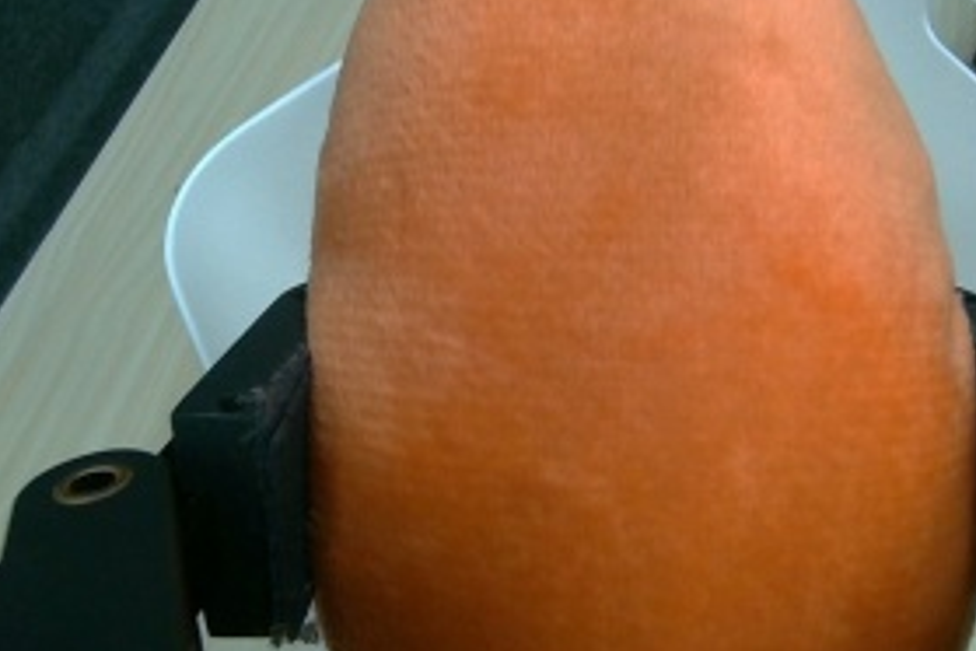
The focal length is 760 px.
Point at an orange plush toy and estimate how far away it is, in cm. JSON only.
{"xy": [645, 453], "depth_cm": 6.4}
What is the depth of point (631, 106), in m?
0.067
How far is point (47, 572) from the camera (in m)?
0.054
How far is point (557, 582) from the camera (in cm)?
6.4
